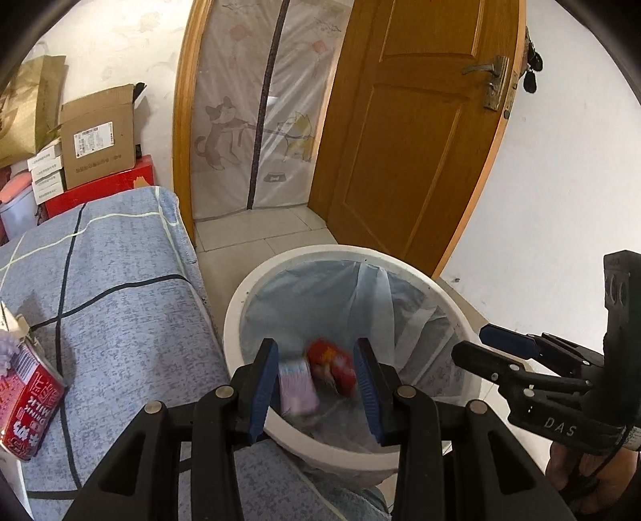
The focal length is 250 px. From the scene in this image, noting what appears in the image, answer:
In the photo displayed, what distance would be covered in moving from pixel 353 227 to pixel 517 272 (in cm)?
77.1

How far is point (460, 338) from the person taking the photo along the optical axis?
0.733 feet

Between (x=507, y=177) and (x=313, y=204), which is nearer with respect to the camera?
(x=507, y=177)

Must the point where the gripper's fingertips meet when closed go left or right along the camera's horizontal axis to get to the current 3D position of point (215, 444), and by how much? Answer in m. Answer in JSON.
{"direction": "left", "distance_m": 0.027}

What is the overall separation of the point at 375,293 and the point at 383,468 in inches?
8.52

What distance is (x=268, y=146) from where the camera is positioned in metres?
1.155

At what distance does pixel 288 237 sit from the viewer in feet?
4.137

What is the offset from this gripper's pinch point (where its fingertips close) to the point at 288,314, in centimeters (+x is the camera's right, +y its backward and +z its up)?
(-3.4, -15.4, -0.4)

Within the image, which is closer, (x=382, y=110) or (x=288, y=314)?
(x=288, y=314)

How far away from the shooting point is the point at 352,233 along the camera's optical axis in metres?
1.139

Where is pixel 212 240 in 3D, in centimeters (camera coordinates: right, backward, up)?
(-51.6, -112.2, 19.4)

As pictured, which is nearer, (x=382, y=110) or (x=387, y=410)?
(x=387, y=410)

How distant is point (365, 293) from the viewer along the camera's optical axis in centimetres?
30.8

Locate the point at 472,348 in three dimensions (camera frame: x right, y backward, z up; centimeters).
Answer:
(9.9, -13.2, -4.4)

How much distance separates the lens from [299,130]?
46.33 inches

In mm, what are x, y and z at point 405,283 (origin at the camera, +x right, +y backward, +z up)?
(107, -289, -4)

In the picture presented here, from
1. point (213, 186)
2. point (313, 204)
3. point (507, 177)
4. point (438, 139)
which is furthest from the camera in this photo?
point (313, 204)

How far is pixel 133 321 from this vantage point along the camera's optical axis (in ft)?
0.513

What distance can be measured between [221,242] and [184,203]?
31.9cm

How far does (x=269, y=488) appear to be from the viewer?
0.100 meters

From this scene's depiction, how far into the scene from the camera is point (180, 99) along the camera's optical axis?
1.842 feet

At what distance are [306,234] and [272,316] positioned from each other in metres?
1.088

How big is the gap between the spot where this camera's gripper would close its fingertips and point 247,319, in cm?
9.9

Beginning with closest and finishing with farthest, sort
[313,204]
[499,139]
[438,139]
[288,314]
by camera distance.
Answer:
[288,314] < [499,139] < [438,139] < [313,204]

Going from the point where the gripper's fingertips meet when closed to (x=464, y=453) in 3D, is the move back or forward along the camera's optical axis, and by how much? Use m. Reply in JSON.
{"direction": "back", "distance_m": 0.079}

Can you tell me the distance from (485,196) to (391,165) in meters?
0.427

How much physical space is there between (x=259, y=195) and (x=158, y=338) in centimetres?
132.1
